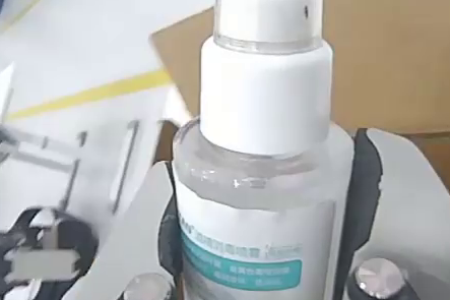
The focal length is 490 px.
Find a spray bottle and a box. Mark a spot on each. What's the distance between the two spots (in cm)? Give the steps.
Spray bottle: at (261, 165), depth ~ 9.6 cm
Box: at (396, 26), depth ~ 29.9 cm
Offset across the image ~ 11.8 cm
Depth offset = 29.9 - 9.6 = 20.3 cm
Straight-line distance = sqrt(offset across the image**2 + depth offset**2) = sqrt(11.8**2 + 20.3**2) = 23.5 cm
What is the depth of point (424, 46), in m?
0.287
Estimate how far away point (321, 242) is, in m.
0.102
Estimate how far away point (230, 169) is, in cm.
9.6
